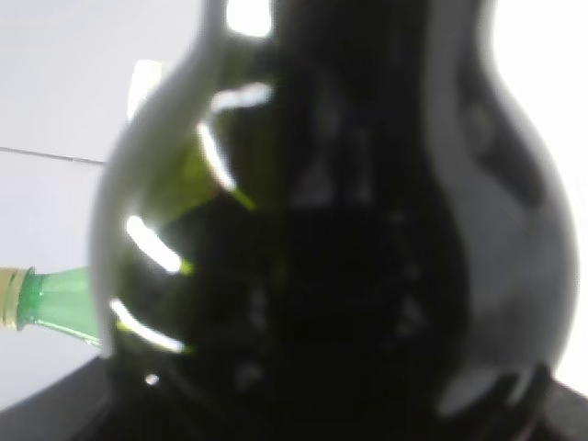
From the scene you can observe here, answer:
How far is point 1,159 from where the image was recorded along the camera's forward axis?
407mm

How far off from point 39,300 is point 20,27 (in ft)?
0.943

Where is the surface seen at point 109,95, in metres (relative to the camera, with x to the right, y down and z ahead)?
(-0.167, -0.101, 0.407)

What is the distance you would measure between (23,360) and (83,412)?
0.382m

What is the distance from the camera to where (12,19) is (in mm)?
394

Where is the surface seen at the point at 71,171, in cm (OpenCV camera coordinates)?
(-20.7, -3.3, 41.6)

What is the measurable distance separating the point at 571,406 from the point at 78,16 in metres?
0.442

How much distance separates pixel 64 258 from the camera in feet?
1.367

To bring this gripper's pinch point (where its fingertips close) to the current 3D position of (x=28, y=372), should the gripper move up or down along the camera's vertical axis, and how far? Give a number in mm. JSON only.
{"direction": "down", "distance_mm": 106}

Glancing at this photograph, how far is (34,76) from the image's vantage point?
40.0 centimetres

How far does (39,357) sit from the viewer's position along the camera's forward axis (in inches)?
14.93

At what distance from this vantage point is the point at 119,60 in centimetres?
40.2

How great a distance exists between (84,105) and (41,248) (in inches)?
5.36

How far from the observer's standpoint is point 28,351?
14.83 inches

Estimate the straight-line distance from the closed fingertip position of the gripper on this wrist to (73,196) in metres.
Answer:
0.368

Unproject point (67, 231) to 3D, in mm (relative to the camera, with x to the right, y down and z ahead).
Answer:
(-213, 23, 422)

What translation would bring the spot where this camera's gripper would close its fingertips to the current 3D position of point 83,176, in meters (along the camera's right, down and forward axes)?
(-0.199, -0.061, 0.297)

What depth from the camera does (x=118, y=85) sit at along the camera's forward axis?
406 mm

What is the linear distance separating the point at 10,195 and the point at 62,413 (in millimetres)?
412

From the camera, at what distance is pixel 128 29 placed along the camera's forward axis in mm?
398

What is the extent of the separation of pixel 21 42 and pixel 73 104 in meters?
0.066
